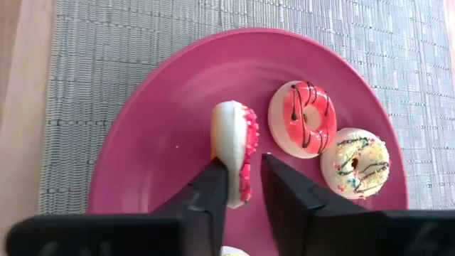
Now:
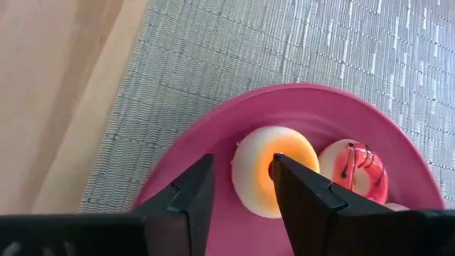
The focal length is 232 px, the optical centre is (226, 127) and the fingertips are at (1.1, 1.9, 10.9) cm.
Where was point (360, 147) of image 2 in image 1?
[302, 86]
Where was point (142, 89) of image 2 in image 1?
[75, 67]
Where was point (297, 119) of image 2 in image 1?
[244, 67]
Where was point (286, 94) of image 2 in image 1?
[227, 44]
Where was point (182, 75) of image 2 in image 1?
[116, 46]
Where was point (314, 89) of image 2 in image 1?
[255, 32]
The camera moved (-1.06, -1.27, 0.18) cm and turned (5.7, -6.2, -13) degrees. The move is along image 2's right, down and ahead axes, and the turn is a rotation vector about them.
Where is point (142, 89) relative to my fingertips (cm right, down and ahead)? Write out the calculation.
Same point in image 1: (75, 67)
Lens distortion: small
Without the rotation = (75, 67) rotated by (-5.7, 6.2, 13) degrees = (125, 67)
Parallax in y = 67 - 89 = -22 px
Pixels from centre = 67 - 127 = -60 px
Depth = (focal length × move down - pixels from centre × move ahead) / parallax = (232 × (-1.27) - (-60) × 0.18) / (-22) = (-294.64 - (-10.8)) / (-22) = -283.84 / (-22) = 12.9 cm
Right of the camera = (x - centre x) × depth / focal length = (142 - 226) × 12.9 / 232 = -4.7 cm
Down from the camera = (y - centre y) × depth / focal length = (89 - 127) × 12.9 / 232 = -2.1 cm
Offset = (right, down, depth) - fingertips = (-4.7, -2.1, 12.9) - (1.1, 1.9, 10.9) = (-5.8, -4.0, 2.0) cm
Between the fingers? no
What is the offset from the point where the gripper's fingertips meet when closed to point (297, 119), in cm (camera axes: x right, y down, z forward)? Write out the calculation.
Same point in image 1: (244, 67)
Lens distortion: small
Without the rotation = (244, 67) rotated by (-5.7, 6.2, 13) degrees = (279, 98)
Parallax in y = 98 - 119 = -21 px
Pixels from centre = 98 - 127 = -29 px
Depth = (focal length × move down - pixels from centre × move ahead) / parallax = (232 × (-1.27) - (-29) × 0.18) / (-21) = (-294.64 - (-5.22)) / (-21) = -289.42 / (-21) = 13.8 cm
Right of the camera = (x - centre x) × depth / focal length = (297 - 226) × 13.8 / 232 = 4.2 cm
Down from the camera = (y - centre y) × depth / focal length = (119 - 127) × 13.8 / 232 = -0.5 cm
Offset = (right, down, depth) - fingertips = (4.2, -0.5, 13.8) - (1.1, 1.9, 10.9) = (3.1, -2.4, 2.9) cm
Between the fingers? no
